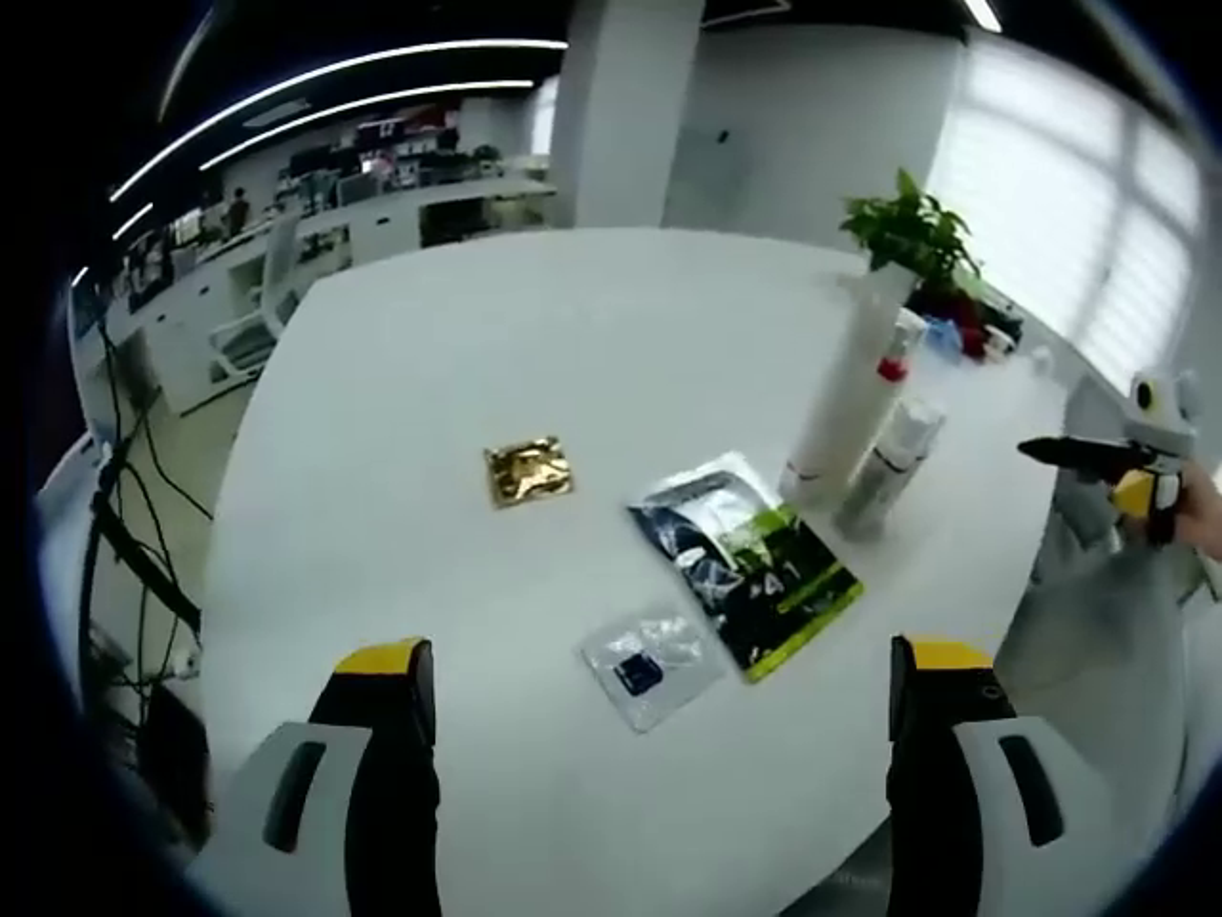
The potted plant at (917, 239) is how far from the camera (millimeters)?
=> 692 millimeters
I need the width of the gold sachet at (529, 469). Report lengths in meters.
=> 0.064 meters
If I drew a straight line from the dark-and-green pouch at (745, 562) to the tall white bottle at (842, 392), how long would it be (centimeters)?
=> 13.2 centimeters
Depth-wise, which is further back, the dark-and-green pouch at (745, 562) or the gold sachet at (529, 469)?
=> The gold sachet
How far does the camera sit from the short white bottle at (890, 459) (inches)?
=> 9.5 inches
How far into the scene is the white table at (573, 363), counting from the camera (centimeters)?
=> 42.6 centimeters
